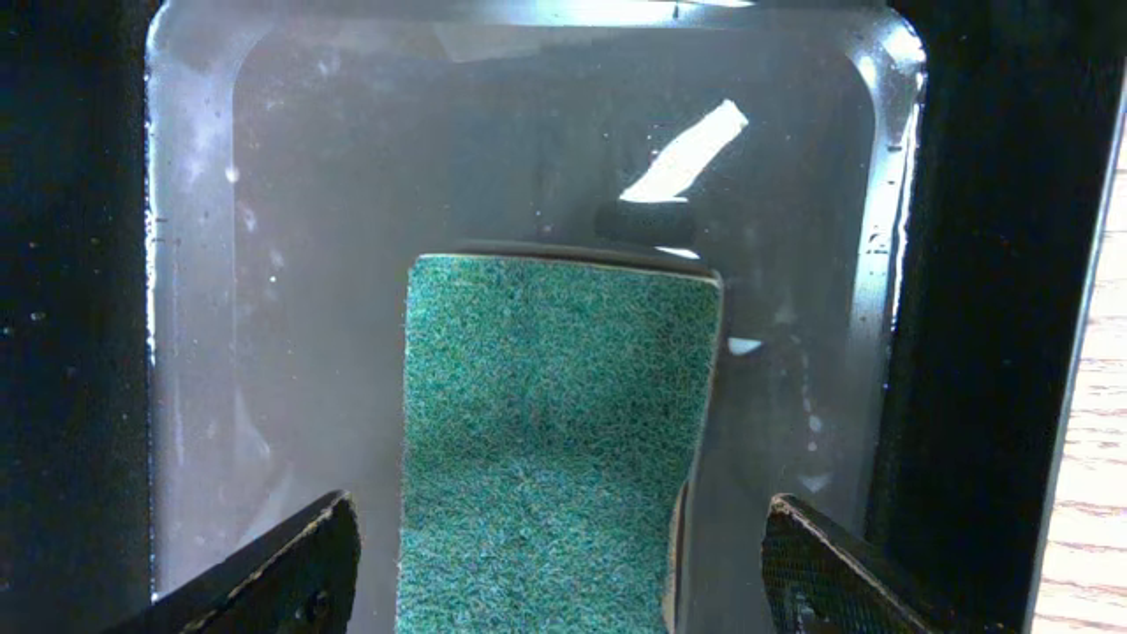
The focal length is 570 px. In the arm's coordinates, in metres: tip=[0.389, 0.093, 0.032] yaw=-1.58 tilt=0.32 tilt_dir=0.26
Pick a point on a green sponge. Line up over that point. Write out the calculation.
Green sponge: pixel (555, 405)
Going straight down, the gripper lands at: (562, 500)
Gap right in the image ≈ -0.001 m
Gap up in the image ≈ 0.017 m
Image right, in the arm's axes = (cos(yaw), sin(yaw)) = (cos(-1.58), sin(-1.58)) = (-0.009, -1.000)
Image up, in the arm's axes = (-sin(yaw), cos(yaw)) = (1.000, -0.009)
Move = gap right * image right + gap up * image up = -0.001 * (-0.009, -1.000) + 0.017 * (1.000, -0.009) = (0.017, 0.001) m
Goal = tip + move = (0.389, 0.093) + (0.017, 0.001) = (0.406, 0.094) m
Length of the move = sqrt(0.017^2 + 0.001^2) = 0.017 m
Lined up before the move (within 0.02 m)? 0.017 < 0.02, so yes
